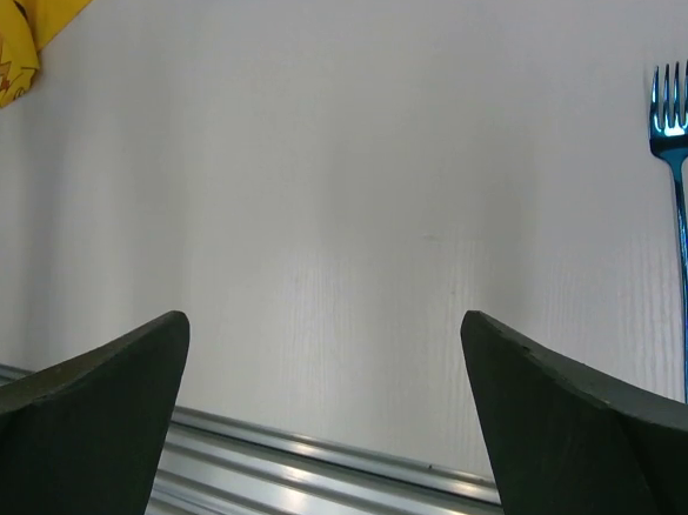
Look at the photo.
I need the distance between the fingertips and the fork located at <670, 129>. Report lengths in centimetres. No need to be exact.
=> 27
